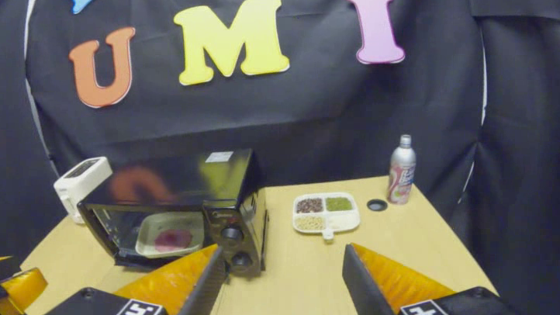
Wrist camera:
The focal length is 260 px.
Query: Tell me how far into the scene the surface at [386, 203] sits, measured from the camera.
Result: about 58.8 cm
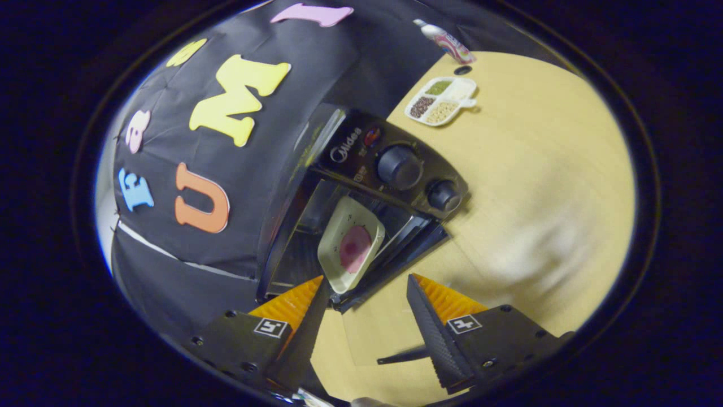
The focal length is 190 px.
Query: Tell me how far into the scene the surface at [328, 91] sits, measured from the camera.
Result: about 44.5 cm
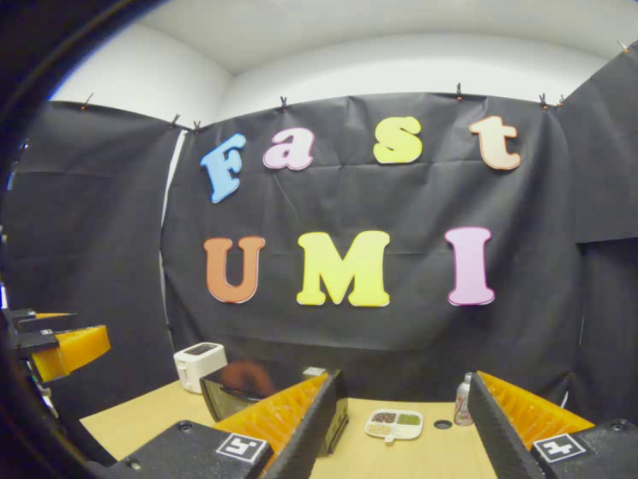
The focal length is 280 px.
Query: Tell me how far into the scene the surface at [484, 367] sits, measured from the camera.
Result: about 69.3 cm
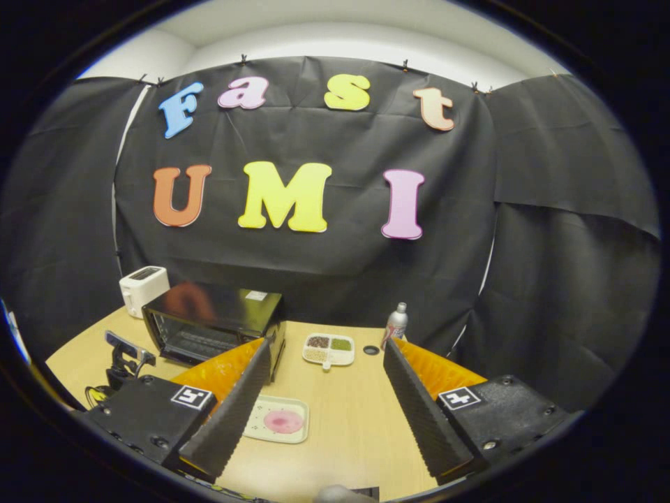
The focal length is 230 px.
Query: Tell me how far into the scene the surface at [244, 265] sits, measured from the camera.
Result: about 82.3 cm
